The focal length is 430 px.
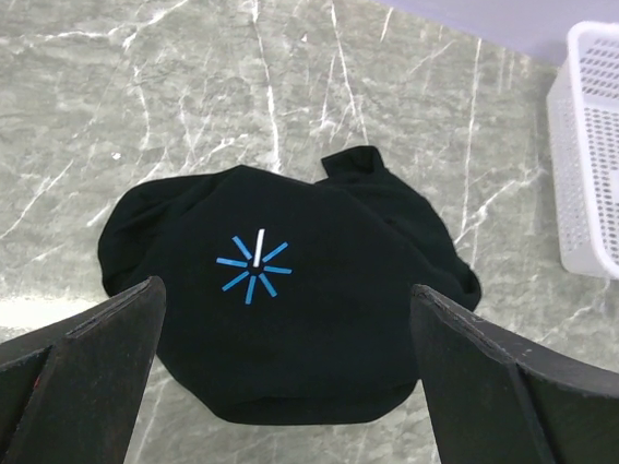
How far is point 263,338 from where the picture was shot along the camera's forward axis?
0.299 metres

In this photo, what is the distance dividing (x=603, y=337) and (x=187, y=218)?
0.538 meters

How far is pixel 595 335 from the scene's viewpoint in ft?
1.766

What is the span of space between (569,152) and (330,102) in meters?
0.331

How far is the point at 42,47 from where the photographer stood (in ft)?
1.201

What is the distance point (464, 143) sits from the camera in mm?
541

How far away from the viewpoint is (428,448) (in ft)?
1.318

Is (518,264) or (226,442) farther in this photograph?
(518,264)

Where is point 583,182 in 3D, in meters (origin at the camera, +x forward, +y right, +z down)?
(0.507, 0.324, -0.058)

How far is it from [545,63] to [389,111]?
338mm

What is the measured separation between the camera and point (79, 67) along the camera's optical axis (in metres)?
0.374

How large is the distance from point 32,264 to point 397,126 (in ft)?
1.296

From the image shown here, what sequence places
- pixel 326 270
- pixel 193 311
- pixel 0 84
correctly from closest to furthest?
pixel 193 311 < pixel 326 270 < pixel 0 84

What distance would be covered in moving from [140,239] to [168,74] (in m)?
0.172

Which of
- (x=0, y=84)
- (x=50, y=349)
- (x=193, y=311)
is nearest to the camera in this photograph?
(x=50, y=349)

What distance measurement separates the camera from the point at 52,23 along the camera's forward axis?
0.376 metres

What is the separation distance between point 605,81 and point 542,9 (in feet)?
0.464

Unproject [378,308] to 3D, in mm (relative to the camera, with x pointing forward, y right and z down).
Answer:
(323, 52, 58)

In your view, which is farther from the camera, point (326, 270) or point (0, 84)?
point (0, 84)

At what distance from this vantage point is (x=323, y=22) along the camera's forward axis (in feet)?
1.659

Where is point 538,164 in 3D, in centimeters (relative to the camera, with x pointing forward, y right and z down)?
(59.0, 31.5, -9.3)

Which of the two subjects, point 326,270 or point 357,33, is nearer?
point 326,270

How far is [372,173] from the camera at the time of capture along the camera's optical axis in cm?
43.1
